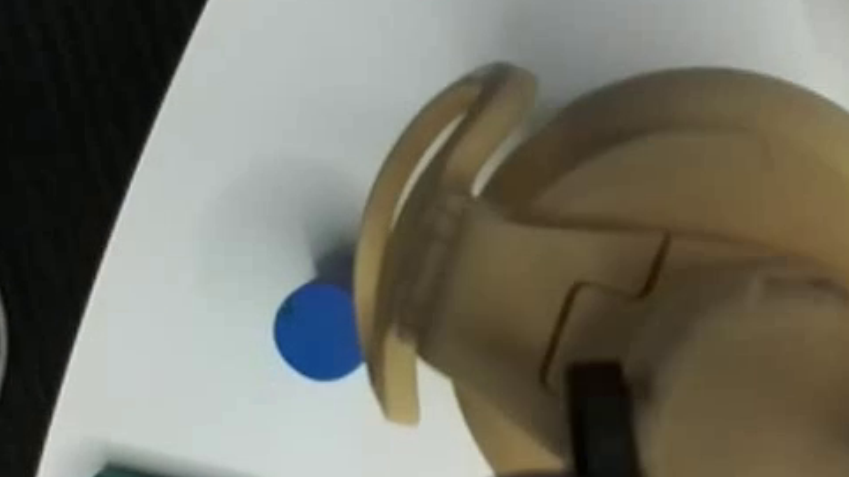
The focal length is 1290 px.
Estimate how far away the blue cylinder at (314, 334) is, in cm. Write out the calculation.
Real span ≈ 2.9 cm
Opposite edges: (306, 283), (323, 382)
Span in pixels = √((323 − 306)² + (382 − 283)²) = 100 px
Distance = focal length × real span / span in pixels = 1290 × 2.9 / 100 = 37.4 cm
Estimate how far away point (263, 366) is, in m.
0.426
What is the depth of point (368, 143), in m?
0.411
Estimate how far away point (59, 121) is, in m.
1.085
